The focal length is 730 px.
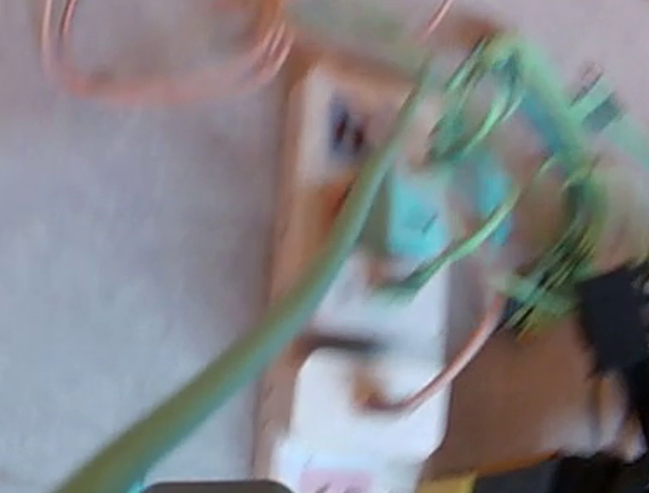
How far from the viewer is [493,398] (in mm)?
374

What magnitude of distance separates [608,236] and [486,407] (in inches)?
5.60

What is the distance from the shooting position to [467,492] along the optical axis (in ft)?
0.910

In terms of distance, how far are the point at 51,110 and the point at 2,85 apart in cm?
2.6

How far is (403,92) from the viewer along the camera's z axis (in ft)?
1.173

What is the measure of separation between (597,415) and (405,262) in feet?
0.657

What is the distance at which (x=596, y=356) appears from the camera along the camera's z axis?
280 millimetres

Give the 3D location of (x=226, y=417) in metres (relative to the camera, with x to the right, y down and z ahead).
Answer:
(-0.043, 0.076, 0.317)

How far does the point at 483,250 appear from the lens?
389 millimetres

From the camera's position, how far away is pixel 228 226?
0.336 m

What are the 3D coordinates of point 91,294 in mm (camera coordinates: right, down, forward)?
(-100, 21, 305)

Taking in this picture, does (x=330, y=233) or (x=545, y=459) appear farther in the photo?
(x=330, y=233)

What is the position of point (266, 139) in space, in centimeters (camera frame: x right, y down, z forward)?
(-2.8, -5.2, 35.3)

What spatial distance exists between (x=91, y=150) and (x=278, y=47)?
0.112 m

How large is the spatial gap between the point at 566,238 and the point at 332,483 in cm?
20.6

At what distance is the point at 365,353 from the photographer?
262 mm

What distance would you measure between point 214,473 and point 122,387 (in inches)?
2.19

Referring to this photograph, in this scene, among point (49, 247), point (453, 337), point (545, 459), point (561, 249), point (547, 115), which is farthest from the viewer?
point (547, 115)

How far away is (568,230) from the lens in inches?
16.31

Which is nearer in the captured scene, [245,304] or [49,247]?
[49,247]

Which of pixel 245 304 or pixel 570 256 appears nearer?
pixel 245 304

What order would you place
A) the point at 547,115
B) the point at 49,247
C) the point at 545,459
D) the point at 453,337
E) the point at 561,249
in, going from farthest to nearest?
the point at 547,115 > the point at 561,249 > the point at 453,337 > the point at 49,247 > the point at 545,459

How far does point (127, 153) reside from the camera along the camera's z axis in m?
0.325
